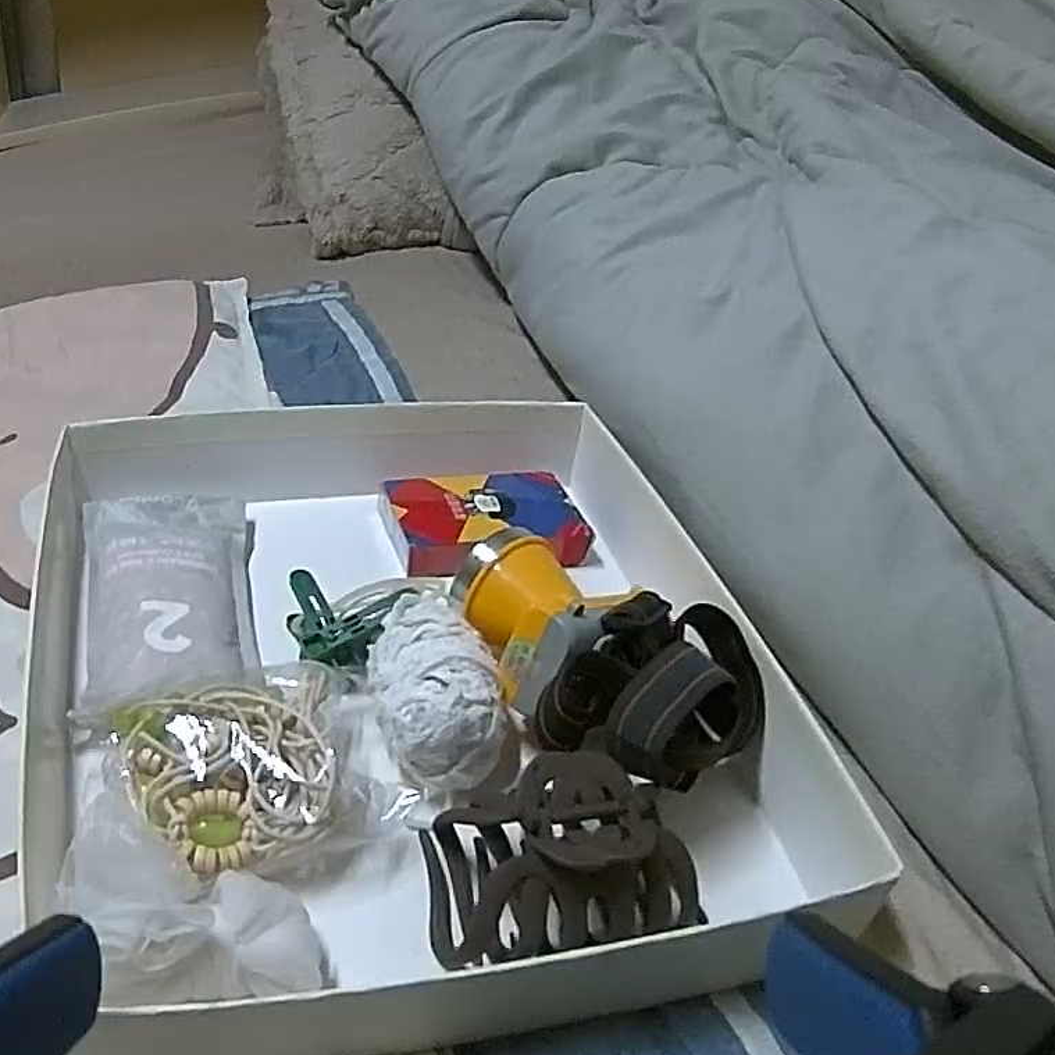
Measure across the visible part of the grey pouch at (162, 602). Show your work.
True size ≈ 7.0 cm
Opposite edges: (86, 608), (249, 597)
Size in pixels = √((249 − 86)² + (608 − 597)²) = 163 px
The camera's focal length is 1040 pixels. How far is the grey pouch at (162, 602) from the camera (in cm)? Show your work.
Depth = focal length × true size ÷ size in pixels = 1040 × 7.0 ÷ 163 = 44.7 cm
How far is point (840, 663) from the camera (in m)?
0.39
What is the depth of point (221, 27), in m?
1.21
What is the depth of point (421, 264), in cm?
80.5
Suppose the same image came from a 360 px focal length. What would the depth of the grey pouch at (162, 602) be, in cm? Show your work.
Depth = focal length × true size ÷ size in pixels = 360 × 7.0 ÷ 163 = 15.5 cm
